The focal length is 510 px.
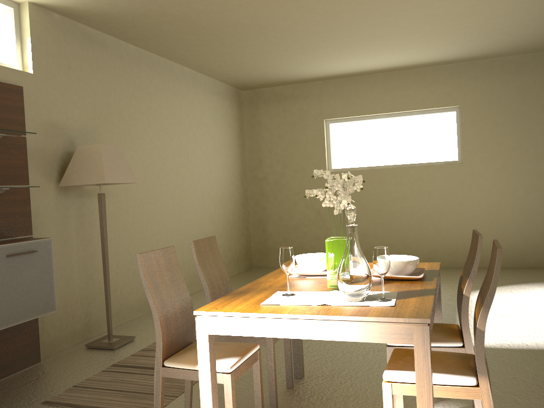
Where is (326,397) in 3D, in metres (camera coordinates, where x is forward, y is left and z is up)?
(3.20, -0.34, -1.20)

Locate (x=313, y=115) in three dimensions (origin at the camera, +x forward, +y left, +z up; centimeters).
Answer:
(825, -66, 141)

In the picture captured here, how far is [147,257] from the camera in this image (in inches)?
106

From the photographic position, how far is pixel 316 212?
27.2 feet

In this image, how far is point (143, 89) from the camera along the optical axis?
5848mm

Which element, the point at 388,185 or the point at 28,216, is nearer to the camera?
the point at 28,216

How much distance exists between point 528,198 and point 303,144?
11.1 ft

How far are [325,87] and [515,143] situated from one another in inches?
114

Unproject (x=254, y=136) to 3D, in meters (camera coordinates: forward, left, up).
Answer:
(8.61, 0.30, 1.13)

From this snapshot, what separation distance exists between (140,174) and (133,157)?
220mm

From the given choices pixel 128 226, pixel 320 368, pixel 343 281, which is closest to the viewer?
pixel 343 281

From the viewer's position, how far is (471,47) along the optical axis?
6.67 m

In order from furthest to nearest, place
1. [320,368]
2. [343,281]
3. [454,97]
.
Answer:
1. [454,97]
2. [320,368]
3. [343,281]

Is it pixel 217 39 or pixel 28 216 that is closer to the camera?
pixel 28 216

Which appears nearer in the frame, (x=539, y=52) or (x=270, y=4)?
(x=270, y=4)

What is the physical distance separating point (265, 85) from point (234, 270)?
299 centimetres

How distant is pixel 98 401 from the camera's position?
130 inches

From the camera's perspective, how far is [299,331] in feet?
6.95

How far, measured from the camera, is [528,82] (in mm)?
7207

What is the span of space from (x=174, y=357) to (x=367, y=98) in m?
6.15

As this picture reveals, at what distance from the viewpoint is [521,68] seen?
723 centimetres

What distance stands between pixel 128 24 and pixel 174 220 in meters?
2.39

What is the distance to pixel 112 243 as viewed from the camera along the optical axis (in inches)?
205
